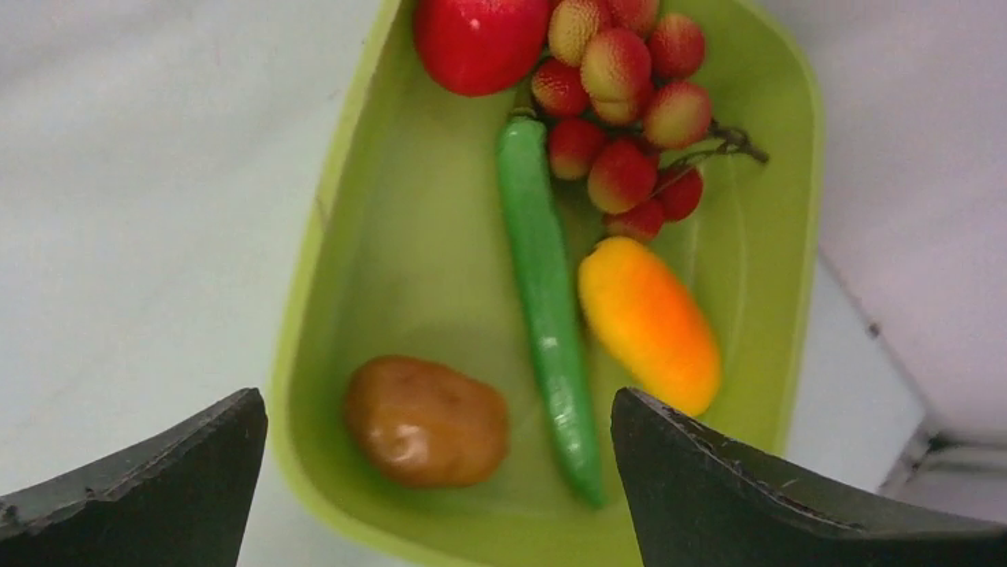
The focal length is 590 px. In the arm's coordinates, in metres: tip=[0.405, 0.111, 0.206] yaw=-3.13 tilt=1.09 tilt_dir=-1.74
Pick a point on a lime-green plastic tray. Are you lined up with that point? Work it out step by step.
Lime-green plastic tray: at (404, 288)
Where the gripper would land if lowered straight down: (339, 415)
Error right in the image ≈ 0.040 m
Error up in the image ≈ 0.074 m
Image right, in the arm's axes = (cos(yaw), sin(yaw)) = (cos(-3.13), sin(-3.13)) = (-1.000, -0.012)
Image up, in the arm's axes = (-sin(yaw), cos(yaw)) = (0.012, -1.000)
Move = error right × image right + error up × image up = 0.040 × (-1.000, -0.012) + 0.074 × (0.012, -1.000) = (-0.039, -0.074) m
New position = tip + move = (0.405, 0.111) + (-0.039, -0.074) = (0.366, 0.037) m
Length of the move = √((-0.039)² + (-0.074)²) = 0.084 m
Lined up (within 0.02 m)? 0.084 ≥ 0.02, so no
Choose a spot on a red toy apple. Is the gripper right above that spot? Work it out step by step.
Red toy apple: at (480, 37)
Where the gripper would land if lowered straight down: (339, 415)
Error right in the image ≈ 0.062 m
Error up in the image ≈ 0.198 m
Image right, in the arm's axes = (cos(yaw), sin(yaw)) = (cos(-3.13), sin(-3.13)) = (-1.000, -0.012)
Image up, in the arm's axes = (-sin(yaw), cos(yaw)) = (0.012, -1.000)
Move = error right × image right + error up × image up = 0.062 × (-1.000, -0.012) + 0.198 × (0.012, -1.000) = (-0.060, -0.199) m
New position = tip + move = (0.405, 0.111) + (-0.060, -0.199) = (0.345, -0.088) m
Length of the move = √((-0.060)² + (-0.199)²) = 0.208 m
Lined up (within 0.02 m)? 0.208 ≥ 0.02, so no
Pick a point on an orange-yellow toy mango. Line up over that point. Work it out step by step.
Orange-yellow toy mango: at (650, 328)
Where the gripper would land if lowered straight down: (339, 415)
Error right in the image ≈ 0.177 m
Error up in the image ≈ 0.052 m
Image right, in the arm's axes = (cos(yaw), sin(yaw)) = (cos(-3.13), sin(-3.13)) = (-1.000, -0.012)
Image up, in the arm's axes = (-sin(yaw), cos(yaw)) = (0.012, -1.000)
Move = error right × image right + error up × image up = 0.177 × (-1.000, -0.012) + 0.052 × (0.012, -1.000) = (-0.176, -0.054) m
New position = tip + move = (0.405, 0.111) + (-0.176, -0.054) = (0.229, 0.057) m
Length of the move = √((-0.176)² + (-0.054)²) = 0.184 m
Already lined up (within 0.02 m)? 0.184 ≥ 0.02, so no
